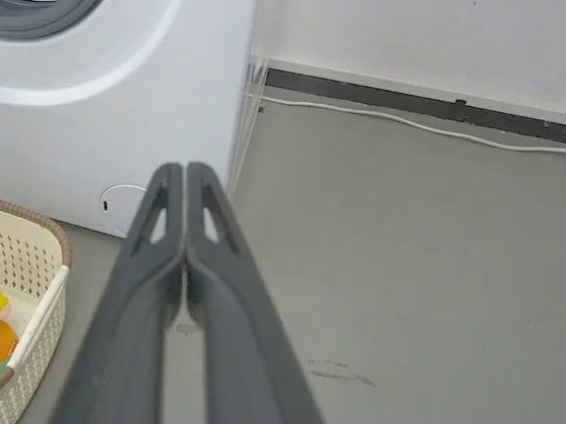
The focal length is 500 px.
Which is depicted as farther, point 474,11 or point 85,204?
point 474,11

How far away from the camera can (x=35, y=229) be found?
543 mm

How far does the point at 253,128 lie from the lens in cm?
98.6

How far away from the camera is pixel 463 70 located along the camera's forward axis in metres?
1.03

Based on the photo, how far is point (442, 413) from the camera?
0.66m

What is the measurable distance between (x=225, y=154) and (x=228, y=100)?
0.07 meters

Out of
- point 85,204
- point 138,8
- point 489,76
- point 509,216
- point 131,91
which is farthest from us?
point 489,76

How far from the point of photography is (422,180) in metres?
0.96

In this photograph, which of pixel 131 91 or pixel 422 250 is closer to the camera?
pixel 131 91

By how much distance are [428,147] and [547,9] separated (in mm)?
310

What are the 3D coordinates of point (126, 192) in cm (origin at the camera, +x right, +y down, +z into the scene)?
(-20.1, -2.4, 61.9)

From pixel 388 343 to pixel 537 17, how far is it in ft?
2.13

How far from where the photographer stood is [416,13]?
3.149 ft

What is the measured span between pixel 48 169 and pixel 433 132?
0.77 metres

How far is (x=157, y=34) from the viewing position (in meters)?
0.47

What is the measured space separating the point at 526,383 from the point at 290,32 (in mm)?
701

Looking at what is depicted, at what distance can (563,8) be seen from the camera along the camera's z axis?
36.71 inches

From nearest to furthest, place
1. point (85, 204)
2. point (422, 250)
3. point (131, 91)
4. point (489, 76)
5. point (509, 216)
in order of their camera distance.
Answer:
point (131, 91) → point (85, 204) → point (422, 250) → point (509, 216) → point (489, 76)

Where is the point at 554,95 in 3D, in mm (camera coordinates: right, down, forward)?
(512, -229, 1052)

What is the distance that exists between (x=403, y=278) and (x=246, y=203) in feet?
0.85

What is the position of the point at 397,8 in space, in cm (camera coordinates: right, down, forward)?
(21.3, -38.4, 95.6)

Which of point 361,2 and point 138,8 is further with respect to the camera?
point 361,2

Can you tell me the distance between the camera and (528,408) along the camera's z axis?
0.69 m
